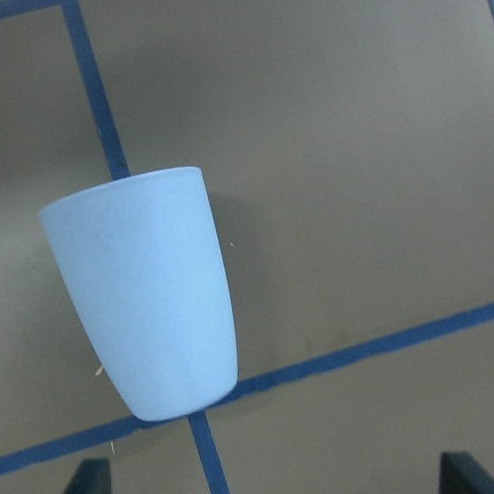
The lateral offset of the cup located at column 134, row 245 from the gripper fingertips is five centimetres left.
The cup is at a depth of twenty-two centimetres.
